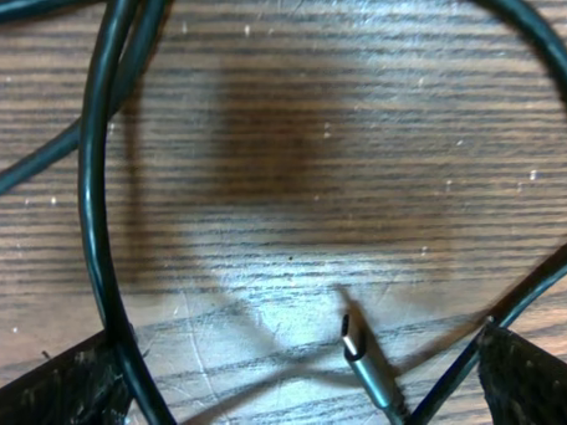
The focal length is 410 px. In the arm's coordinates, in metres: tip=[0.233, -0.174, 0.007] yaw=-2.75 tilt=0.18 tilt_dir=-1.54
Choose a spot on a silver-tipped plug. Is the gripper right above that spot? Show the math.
Silver-tipped plug: at (364, 358)
Where the gripper would land: (305, 302)
Gap right in the image ≈ 0.016 m
Gap up in the image ≈ -0.015 m
Image right, in the arm's axes = (cos(yaw), sin(yaw)) = (cos(-2.75), sin(-2.75)) = (-0.924, -0.382)
Image up, in the arm's axes = (-sin(yaw), cos(yaw)) = (0.382, -0.924)
Move = gap right * image right + gap up * image up = 0.016 * (-0.924, -0.382) + (-0.015) * (0.382, -0.924) = (-0.021, 0.008) m
New position = tip + move = (0.233, -0.174) + (-0.021, 0.008) = (0.212, -0.166) m
Distance to move = sqrt((-0.021)^2 + 0.008^2) = 0.022 m
Lined up (within 0.02 m)? 0.022 >= 0.02, so no
